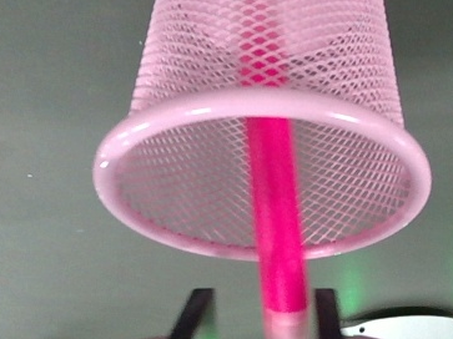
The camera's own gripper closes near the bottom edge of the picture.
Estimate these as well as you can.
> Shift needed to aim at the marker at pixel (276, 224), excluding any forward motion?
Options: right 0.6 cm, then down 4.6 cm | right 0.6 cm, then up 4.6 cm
right 0.6 cm, then up 4.6 cm
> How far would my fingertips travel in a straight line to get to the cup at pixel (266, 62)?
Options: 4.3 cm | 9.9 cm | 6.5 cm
9.9 cm
